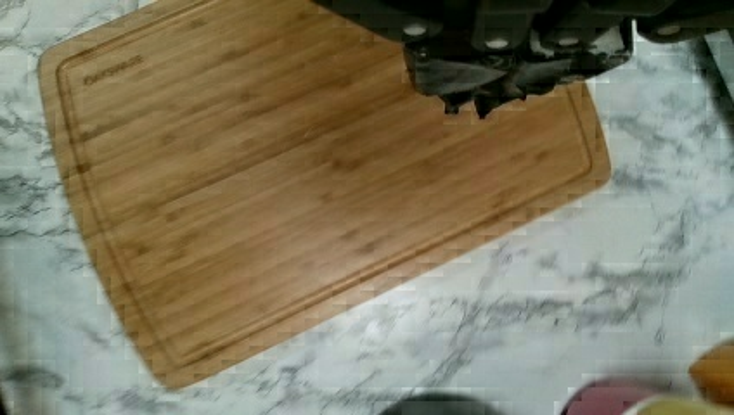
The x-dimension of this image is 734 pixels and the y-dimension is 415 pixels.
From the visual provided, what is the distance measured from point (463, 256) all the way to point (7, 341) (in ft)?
1.214

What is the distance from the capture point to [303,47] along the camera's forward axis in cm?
44.4

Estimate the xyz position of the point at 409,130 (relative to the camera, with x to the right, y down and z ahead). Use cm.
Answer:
(2.8, -5.9, 43.9)

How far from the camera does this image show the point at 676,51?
18.74 inches

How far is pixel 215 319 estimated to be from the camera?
420 millimetres

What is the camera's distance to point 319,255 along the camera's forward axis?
1.398 feet

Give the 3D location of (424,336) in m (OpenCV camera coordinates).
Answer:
(0.041, 0.111, 0.439)

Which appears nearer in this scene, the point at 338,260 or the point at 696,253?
the point at 338,260

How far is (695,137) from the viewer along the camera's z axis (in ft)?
1.537

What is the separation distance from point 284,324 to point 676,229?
1.116 feet

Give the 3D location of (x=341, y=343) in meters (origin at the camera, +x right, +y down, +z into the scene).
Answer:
(-0.027, 0.115, 0.435)

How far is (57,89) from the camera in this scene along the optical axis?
1.432 ft

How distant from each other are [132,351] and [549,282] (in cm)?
34.3

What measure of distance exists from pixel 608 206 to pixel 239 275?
12.32 inches

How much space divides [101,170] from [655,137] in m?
0.464

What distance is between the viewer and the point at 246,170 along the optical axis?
0.430 m

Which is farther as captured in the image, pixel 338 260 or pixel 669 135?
pixel 669 135

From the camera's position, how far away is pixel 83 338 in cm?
42.3

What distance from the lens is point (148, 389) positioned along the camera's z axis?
42.2 centimetres

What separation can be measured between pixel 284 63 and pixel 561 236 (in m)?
0.274
